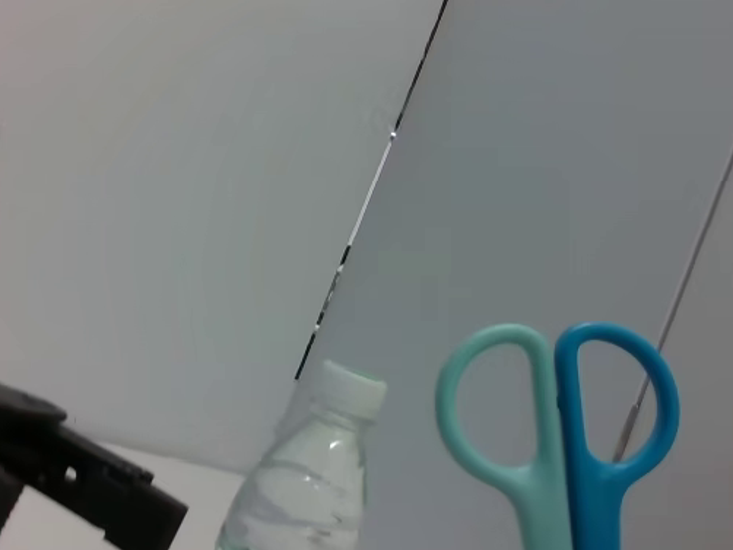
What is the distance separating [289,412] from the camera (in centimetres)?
88.6

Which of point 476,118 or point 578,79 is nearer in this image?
point 578,79

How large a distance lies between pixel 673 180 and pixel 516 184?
0.493 feet

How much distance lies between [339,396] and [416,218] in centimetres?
44.9

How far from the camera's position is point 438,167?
81.8 centimetres

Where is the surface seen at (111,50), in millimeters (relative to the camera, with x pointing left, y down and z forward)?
(217, -191, 751)

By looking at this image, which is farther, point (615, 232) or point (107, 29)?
point (107, 29)

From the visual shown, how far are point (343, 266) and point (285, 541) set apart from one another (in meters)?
0.531

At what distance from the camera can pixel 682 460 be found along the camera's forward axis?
533 mm

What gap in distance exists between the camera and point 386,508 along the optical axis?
0.725m

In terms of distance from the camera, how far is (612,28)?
691 mm

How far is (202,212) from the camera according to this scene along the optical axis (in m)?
0.815

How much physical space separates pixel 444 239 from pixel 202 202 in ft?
0.743

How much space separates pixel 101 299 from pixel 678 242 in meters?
0.487

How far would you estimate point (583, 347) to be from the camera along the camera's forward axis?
0.615 m

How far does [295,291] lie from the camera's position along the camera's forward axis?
2.870 ft

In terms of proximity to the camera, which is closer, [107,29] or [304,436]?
[304,436]

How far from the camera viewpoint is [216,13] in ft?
2.583

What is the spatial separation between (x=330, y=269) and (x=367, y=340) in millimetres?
102

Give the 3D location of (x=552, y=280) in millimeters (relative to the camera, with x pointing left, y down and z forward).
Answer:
(-139, 4, 659)

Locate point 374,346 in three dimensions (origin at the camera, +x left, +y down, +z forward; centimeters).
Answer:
(-0.7, 6.5, 80.9)

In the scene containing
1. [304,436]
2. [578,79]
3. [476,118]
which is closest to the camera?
[304,436]

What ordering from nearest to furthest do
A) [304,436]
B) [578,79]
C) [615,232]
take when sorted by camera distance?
[304,436] → [615,232] → [578,79]
